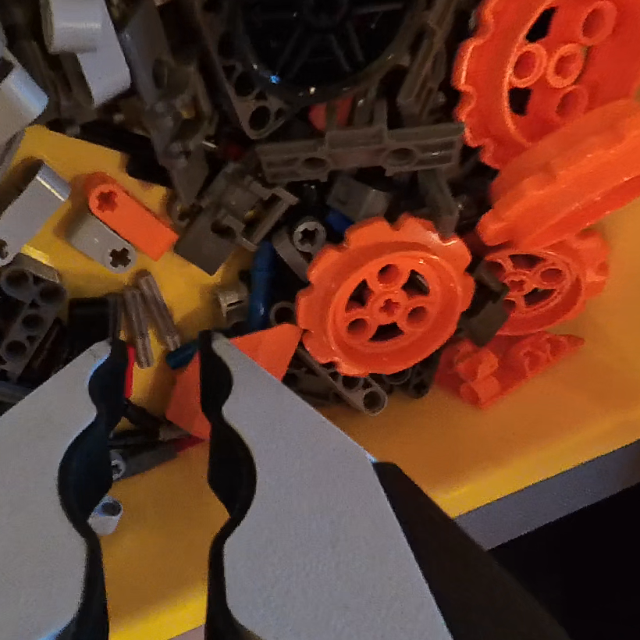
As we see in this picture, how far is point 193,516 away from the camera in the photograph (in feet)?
0.54

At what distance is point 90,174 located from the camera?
0.427 feet

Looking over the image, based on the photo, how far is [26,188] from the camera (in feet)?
0.39

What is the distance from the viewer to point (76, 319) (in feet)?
0.46

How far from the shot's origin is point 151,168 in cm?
13.3

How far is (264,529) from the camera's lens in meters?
0.08
